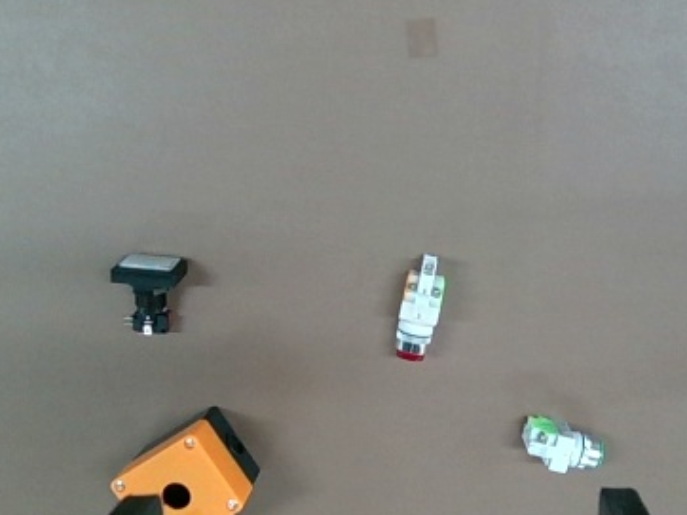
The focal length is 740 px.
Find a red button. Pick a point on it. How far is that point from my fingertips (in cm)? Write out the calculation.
Where the fingertips would meet: pixel (386, 509), depth ≈ 16.4 cm
Red button: pixel (422, 310), depth ≈ 57.0 cm
Forward = object depth - fingertip depth = 57.0 - 16.4 = 40.6 cm
Right of the fingertips ≈ 0.2 cm
Down from the fingertips ≈ 0.0 cm
Straight-line distance = √(forward² + right² + down²) = √(40.6² + 0.2² + 0.0²) = 40.6 cm
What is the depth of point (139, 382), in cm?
61.0
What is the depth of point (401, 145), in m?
0.586
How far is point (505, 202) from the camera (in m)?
0.593
